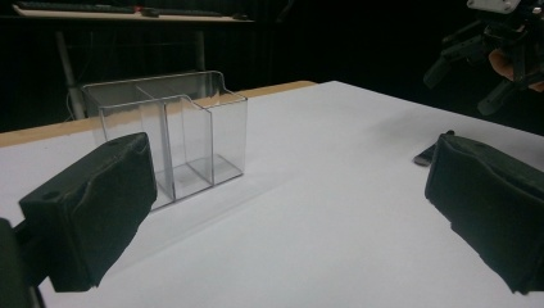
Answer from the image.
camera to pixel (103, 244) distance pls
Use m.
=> 0.064 metres
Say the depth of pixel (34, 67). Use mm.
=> 1613 millimetres
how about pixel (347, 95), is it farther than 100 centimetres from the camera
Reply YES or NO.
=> NO
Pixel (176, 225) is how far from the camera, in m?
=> 0.233 metres
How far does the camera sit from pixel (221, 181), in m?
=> 0.289 metres
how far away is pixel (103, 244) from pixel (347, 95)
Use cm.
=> 63.6 centimetres
